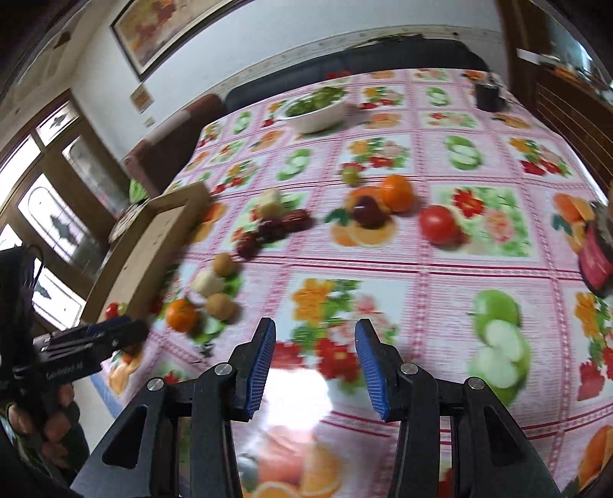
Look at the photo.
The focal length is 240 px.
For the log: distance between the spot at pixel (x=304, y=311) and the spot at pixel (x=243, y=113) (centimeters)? 61.6
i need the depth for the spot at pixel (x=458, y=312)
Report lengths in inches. 5.6
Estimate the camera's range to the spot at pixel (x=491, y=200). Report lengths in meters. 0.181
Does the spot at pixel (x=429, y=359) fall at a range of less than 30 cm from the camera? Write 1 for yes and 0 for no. 1
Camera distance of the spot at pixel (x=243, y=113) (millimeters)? 548
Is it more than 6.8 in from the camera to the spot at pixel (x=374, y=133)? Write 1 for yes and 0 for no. 1
